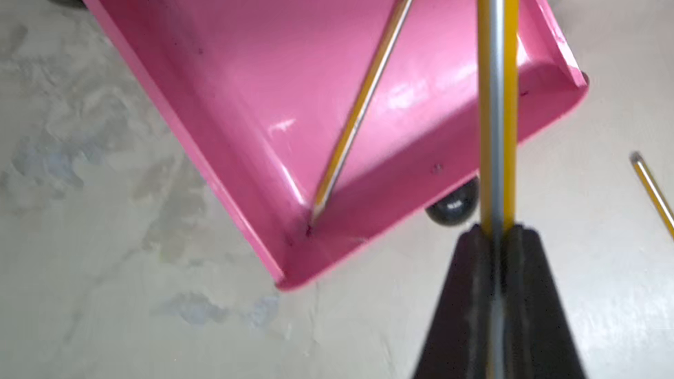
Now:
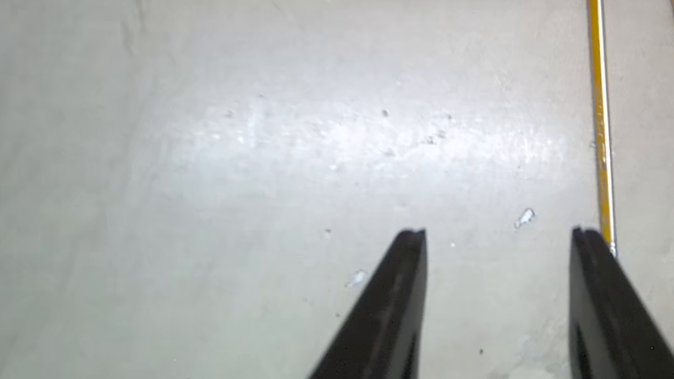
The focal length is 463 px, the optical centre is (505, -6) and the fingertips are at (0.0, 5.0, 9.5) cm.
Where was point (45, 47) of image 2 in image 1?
out of view
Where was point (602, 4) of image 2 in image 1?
out of view
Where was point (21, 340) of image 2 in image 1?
out of view
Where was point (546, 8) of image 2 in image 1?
[647, 265]
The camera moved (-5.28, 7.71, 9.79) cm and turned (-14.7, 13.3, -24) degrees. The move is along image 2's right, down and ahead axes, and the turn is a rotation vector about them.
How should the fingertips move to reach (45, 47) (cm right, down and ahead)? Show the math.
Same point in image 1: out of view, so can't triangulate
Depth ≈ 16.0 cm
Right of the camera ≈ -16.0 cm
Down from the camera ≈ 1.7 cm
From the fingertips = (right, down, depth) - fingertips = (-16.0, 1.7, 16.0) - (0.0, 5.0, 9.5) = (-16.0, -3.3, 6.5) cm
Would closing now pinch that exact spot? no
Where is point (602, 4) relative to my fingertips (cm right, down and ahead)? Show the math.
Same point in image 1: out of view, so can't triangulate
Depth ≈ 21.5 cm
Right of the camera = (x - centre x) * depth / focal length = (602 - 505) * 21.5 / 463 = 4.5 cm
Down from the camera = (y - centre y) * depth / focal length = (4 - (-6)) * 21.5 / 463 = 0.5 cm
From the fingertips = (right, down, depth) - fingertips = (4.5, 0.5, 21.5) - (0.0, 5.0, 9.5) = (4.5, -4.5, 12.0) cm
Would closing now pinch that exact spot? no
